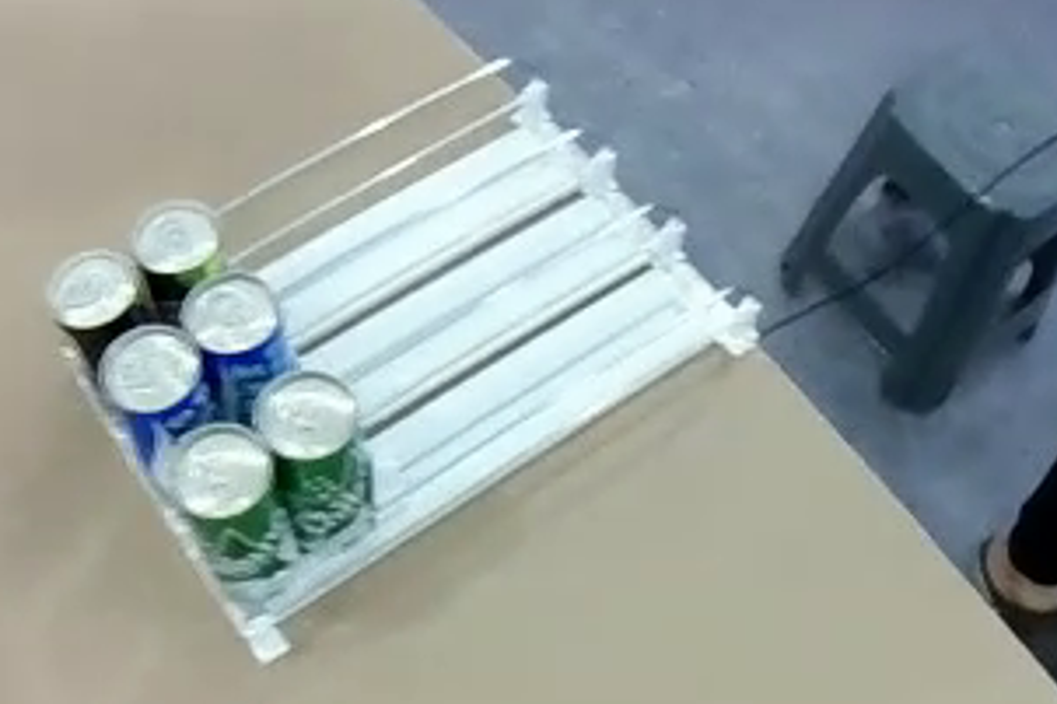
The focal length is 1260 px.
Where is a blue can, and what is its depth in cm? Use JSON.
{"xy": [152, 369], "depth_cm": 62.8}
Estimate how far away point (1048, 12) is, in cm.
221.3
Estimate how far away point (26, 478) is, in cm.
75.6
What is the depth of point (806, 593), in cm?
74.7
